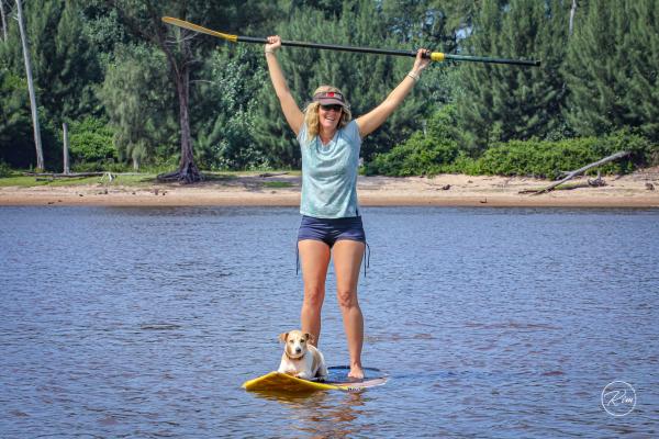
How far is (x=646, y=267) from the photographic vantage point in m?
19.6

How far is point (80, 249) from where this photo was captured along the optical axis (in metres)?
23.6

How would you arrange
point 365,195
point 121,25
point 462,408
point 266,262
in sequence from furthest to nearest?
point 121,25
point 365,195
point 266,262
point 462,408

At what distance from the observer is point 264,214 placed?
37469mm

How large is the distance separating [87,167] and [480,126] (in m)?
17.3

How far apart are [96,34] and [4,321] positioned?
5287cm

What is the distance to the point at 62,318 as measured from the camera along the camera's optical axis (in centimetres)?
1312

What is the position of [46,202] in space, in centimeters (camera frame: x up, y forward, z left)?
(64, 4416, 1057)

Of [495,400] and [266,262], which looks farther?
[266,262]

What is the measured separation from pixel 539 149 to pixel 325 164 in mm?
37152

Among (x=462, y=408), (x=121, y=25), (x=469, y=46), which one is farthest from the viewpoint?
(x=121, y=25)

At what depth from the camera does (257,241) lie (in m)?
25.7

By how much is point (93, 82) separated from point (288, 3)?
1378 centimetres

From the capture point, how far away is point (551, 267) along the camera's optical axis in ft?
64.7

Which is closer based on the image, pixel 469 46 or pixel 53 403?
pixel 53 403

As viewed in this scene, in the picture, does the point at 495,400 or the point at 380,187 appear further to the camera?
the point at 380,187

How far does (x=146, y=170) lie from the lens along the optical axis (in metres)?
51.7

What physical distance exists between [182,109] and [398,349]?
38336 mm

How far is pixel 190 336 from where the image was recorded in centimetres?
1192

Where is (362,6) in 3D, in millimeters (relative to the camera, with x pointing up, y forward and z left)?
(9720, 53750, -1524)

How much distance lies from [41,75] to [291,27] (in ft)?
41.5

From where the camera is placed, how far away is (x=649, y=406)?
8516mm

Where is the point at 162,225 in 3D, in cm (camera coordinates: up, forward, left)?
(-16, 3192, 453)
